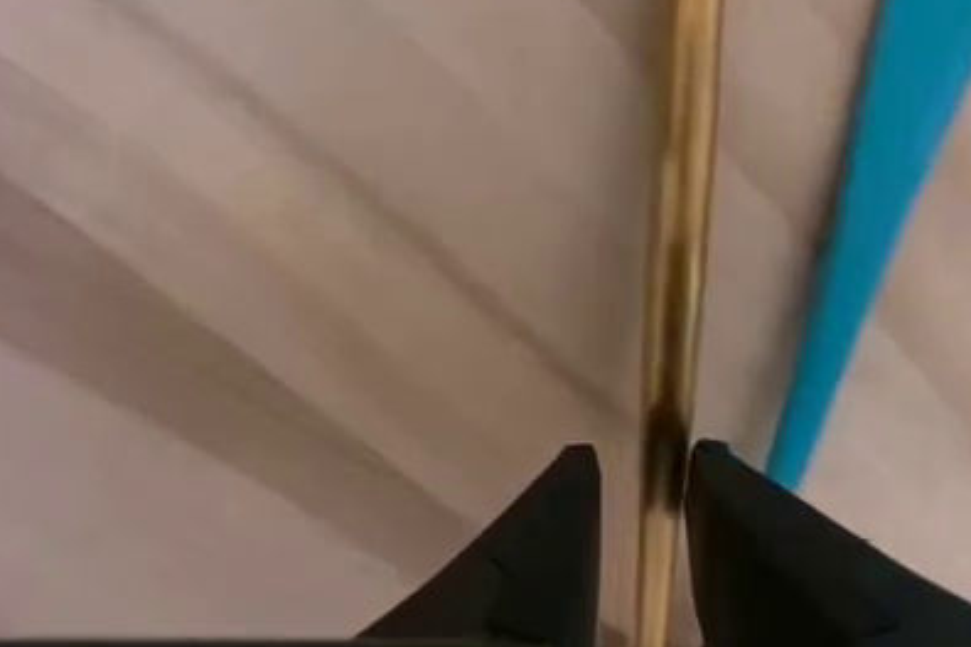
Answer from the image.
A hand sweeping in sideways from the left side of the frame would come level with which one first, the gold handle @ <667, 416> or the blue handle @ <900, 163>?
The gold handle

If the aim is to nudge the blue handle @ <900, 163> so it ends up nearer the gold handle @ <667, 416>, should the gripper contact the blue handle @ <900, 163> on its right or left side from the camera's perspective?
Right

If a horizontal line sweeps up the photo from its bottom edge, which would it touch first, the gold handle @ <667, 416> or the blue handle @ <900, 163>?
The gold handle

